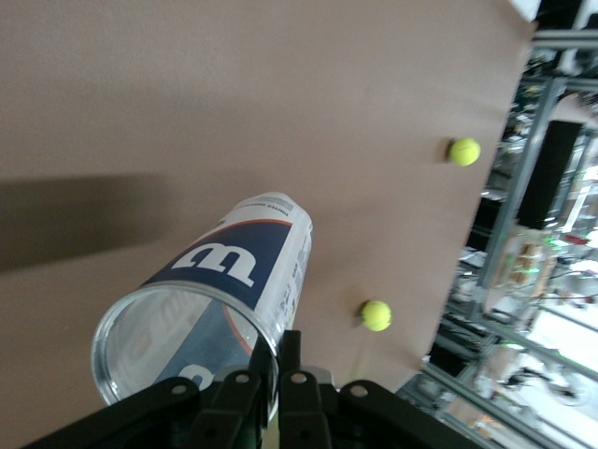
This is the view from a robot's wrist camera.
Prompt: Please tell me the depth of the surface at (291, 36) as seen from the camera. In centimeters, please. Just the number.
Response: 44.5

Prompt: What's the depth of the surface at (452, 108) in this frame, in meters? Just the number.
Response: 0.848

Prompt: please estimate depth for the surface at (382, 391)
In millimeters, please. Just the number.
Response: 112

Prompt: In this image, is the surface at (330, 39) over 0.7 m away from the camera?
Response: no

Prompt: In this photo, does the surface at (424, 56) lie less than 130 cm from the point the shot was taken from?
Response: yes

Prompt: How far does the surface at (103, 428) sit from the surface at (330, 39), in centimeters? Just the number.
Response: 51.5

